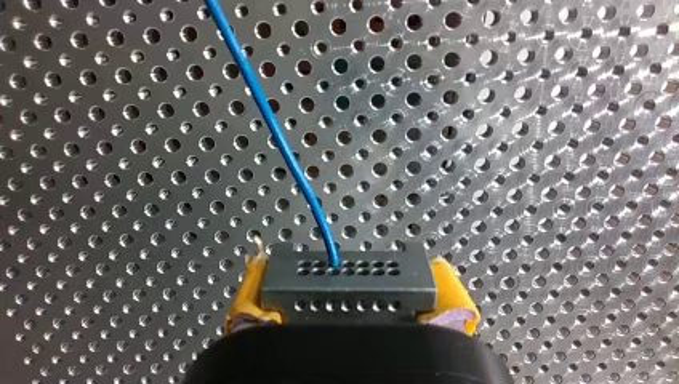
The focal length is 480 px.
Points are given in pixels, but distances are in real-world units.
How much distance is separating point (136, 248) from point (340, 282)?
23.2cm

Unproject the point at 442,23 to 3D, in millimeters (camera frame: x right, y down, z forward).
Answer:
(54, -97, 256)

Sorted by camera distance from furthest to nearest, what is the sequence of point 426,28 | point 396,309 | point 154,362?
1. point 154,362
2. point 426,28
3. point 396,309

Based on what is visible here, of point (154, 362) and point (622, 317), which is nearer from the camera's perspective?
point (622, 317)

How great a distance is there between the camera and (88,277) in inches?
12.53

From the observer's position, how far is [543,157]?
11.10 inches

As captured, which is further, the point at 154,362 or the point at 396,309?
the point at 154,362

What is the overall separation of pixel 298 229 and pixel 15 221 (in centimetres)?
17.8

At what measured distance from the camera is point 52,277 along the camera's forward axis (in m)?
0.32

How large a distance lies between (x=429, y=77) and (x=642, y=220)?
161 millimetres

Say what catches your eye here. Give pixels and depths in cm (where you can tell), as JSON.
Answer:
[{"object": "grey connector", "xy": [348, 276], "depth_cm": 12.0}, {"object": "blue cable", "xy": [277, 135]}]

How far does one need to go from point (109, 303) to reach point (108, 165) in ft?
0.32

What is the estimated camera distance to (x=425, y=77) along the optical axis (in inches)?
10.49

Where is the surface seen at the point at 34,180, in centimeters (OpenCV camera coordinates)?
(-18.6, -1.5, 29.3)

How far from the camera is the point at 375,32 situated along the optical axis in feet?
0.86

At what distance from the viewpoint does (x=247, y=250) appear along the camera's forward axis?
1.014 ft

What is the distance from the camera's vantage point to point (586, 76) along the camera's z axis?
265 millimetres

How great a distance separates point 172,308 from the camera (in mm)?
326
